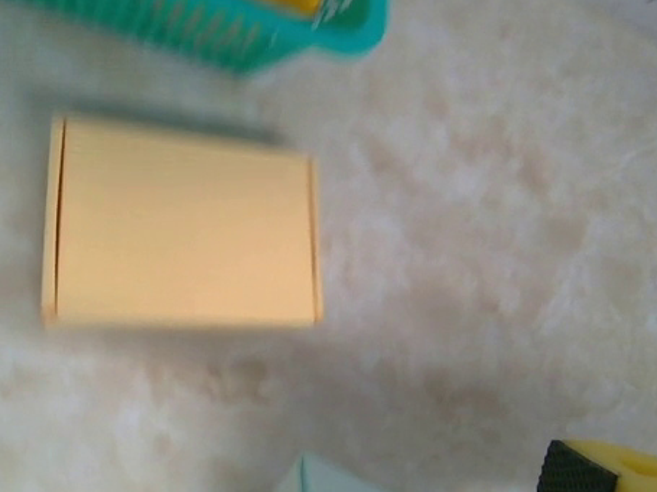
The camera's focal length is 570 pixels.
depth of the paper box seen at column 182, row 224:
0.303m
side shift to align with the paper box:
left 0.042m
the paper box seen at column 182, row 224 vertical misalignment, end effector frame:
down 0.045m
